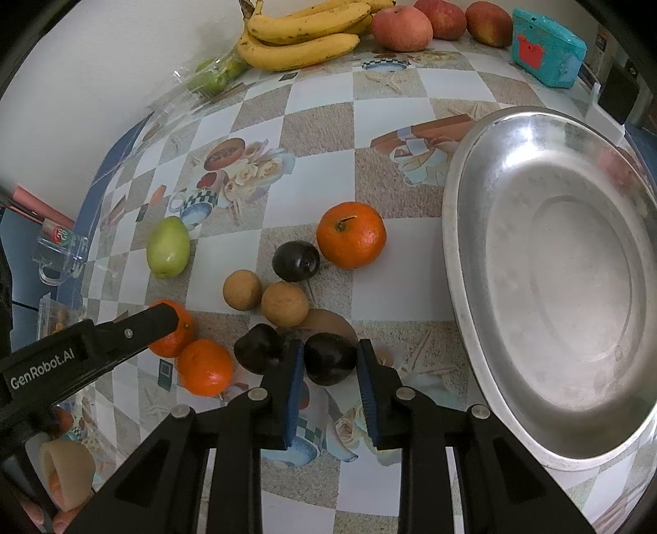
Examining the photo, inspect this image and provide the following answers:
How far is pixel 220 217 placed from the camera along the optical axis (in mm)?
191

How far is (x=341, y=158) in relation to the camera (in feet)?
0.551

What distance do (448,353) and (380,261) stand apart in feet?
0.212

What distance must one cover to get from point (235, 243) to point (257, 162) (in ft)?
0.252

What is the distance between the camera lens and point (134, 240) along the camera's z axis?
0.766 feet

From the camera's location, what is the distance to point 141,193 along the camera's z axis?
0.256m

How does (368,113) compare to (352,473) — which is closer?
(352,473)

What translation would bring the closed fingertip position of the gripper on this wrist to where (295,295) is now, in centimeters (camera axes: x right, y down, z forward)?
(-1.8, -3.0, 0.4)

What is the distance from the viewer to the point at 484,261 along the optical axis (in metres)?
0.120

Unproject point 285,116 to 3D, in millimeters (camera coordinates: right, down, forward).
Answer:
(-39, -157, 199)

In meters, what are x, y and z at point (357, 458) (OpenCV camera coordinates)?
(0.017, 0.099, 0.116)

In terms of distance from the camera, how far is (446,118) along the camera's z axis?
152 mm

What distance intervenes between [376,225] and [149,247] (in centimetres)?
17.2

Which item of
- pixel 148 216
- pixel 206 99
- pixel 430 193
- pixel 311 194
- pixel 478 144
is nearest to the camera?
pixel 478 144

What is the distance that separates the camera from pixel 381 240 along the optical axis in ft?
0.410

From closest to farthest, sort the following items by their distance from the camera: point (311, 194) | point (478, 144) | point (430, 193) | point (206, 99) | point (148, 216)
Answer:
1. point (478, 144)
2. point (430, 193)
3. point (311, 194)
4. point (148, 216)
5. point (206, 99)

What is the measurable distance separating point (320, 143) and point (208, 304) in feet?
0.495

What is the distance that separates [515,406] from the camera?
0.083 m

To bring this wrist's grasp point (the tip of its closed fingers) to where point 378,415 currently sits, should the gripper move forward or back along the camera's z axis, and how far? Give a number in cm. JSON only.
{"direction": "back", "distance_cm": 5.7}

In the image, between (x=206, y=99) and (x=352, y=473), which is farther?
(x=206, y=99)

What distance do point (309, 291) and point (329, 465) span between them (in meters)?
0.107

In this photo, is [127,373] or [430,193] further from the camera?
[127,373]

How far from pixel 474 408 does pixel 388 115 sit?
0.667 ft

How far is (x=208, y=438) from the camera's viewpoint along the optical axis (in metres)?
0.063

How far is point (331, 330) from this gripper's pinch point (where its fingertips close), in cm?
1.5

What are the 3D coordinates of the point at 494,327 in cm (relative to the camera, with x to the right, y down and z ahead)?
(8.8, 2.4, 11.0)

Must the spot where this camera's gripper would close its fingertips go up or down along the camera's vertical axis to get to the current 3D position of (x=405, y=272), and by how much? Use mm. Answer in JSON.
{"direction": "up", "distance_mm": 42}
